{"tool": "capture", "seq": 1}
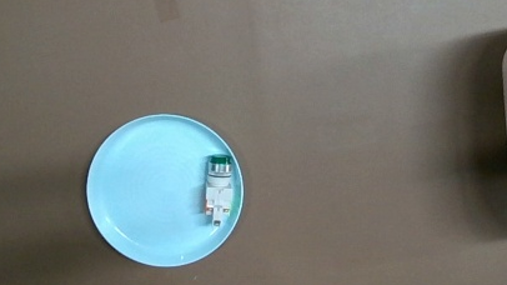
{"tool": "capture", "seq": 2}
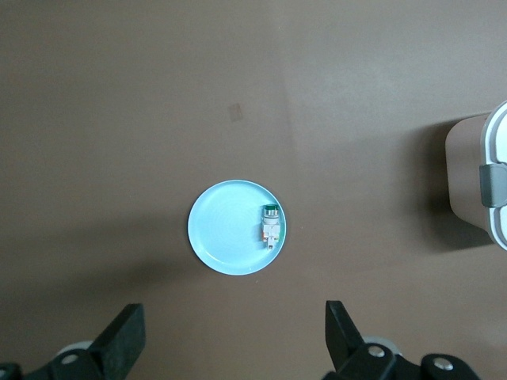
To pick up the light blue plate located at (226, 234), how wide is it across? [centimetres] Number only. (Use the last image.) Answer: 18.7
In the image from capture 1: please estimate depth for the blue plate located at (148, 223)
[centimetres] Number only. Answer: 58.7
